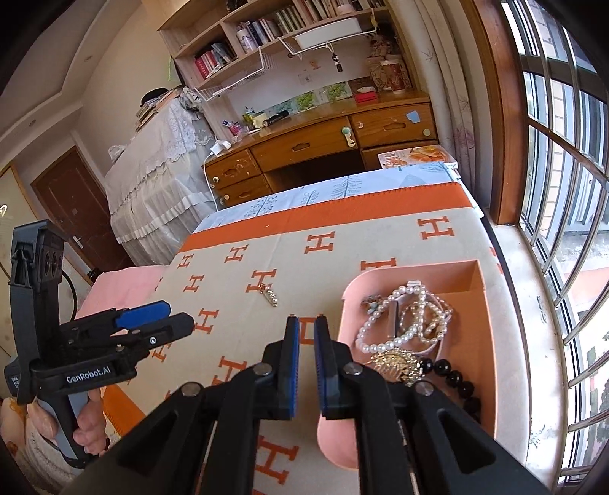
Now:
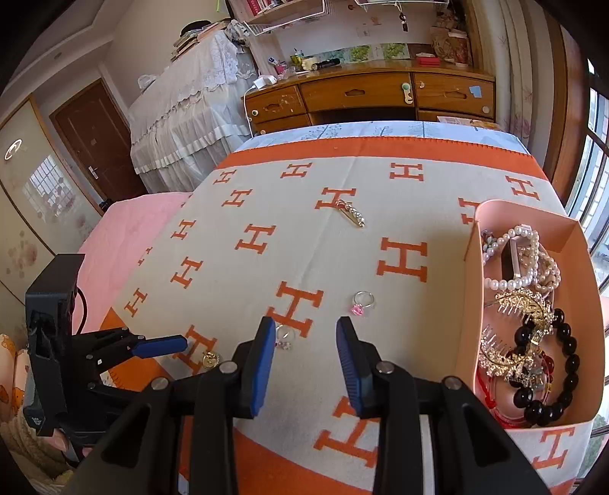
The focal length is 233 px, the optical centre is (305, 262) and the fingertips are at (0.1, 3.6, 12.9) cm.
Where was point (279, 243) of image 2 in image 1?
[221, 324]
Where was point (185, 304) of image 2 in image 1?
[163, 376]
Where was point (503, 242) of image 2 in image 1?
[388, 304]
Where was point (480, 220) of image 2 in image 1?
[353, 295]
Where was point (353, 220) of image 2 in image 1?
[269, 301]
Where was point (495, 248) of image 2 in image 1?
[380, 311]
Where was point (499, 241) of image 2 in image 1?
[384, 304]
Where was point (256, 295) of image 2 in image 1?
[206, 367]
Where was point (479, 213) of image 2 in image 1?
[351, 289]
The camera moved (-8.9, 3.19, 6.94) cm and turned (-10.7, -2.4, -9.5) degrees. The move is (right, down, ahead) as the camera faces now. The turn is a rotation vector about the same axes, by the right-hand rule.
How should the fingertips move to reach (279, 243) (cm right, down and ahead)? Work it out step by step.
In image 1: (221, 324)
Lens distortion: too large to triangulate
Estimated depth ≈ 26.0 cm
Right of the camera = (x - centre x) × depth / focal length = (279 - 305) × 26.0 / 233 = -2.9 cm
Down from the camera = (y - centre y) × depth / focal length = (243 - 262) × 26.0 / 233 = -2.1 cm
From the fingertips = (right, down, depth) - fingertips = (-2.9, -2.1, 26.0) - (0.1, 3.6, 12.9) = (-3.0, -5.7, 13.1) cm
Between the fingers? no
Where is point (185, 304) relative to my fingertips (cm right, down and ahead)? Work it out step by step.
In image 1: (163, 376)
Lens distortion: too large to triangulate
Estimated depth ≈ 24.9 cm
Right of the camera ≈ -14.3 cm
Down from the camera ≈ 5.0 cm
From the fingertips = (right, down, depth) - fingertips = (-14.3, 5.0, 24.9) - (0.1, 3.6, 12.9) = (-14.4, 1.4, 12.0) cm
Between the fingers? no
